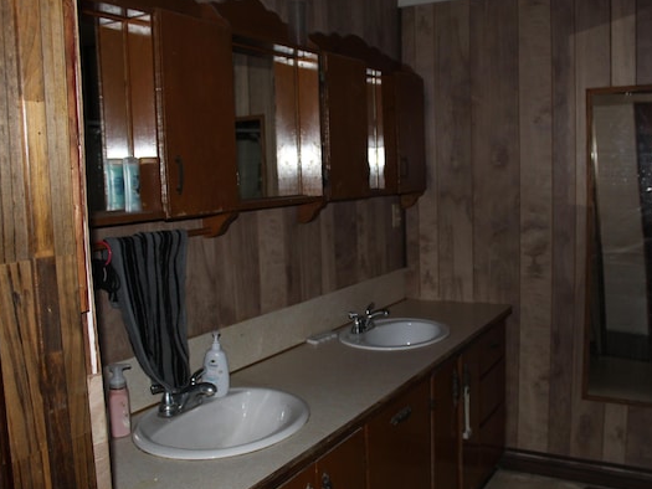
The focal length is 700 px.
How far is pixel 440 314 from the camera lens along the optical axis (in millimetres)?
3202

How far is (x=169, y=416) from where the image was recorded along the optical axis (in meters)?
1.86

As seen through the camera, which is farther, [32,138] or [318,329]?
[318,329]

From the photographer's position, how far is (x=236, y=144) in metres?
2.12

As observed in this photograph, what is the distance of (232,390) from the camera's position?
2052mm

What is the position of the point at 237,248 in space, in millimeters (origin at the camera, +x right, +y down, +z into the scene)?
(-299, 15, 2386)

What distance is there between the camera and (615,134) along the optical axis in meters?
3.06

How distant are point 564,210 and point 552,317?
0.51m

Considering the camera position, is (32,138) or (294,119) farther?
(294,119)

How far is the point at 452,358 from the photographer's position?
2.61m

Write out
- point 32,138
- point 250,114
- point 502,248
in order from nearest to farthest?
point 32,138, point 250,114, point 502,248

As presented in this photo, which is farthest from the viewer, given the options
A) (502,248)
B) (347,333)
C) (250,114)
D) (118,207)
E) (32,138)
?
(502,248)

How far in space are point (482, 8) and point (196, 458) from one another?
8.33 ft

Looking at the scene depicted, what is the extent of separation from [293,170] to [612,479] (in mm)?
2107

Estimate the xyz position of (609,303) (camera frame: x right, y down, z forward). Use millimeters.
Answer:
(1305, 272, 3169)

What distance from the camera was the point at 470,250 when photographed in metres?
3.44

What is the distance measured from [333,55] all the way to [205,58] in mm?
742

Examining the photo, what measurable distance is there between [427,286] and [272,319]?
4.13 feet

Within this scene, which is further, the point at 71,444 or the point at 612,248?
the point at 612,248

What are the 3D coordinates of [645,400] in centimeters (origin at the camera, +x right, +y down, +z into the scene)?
(146, 71, 314)

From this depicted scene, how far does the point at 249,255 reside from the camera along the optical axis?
2.44 metres

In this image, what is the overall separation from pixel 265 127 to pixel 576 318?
178cm

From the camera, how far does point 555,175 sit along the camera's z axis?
3.20 meters
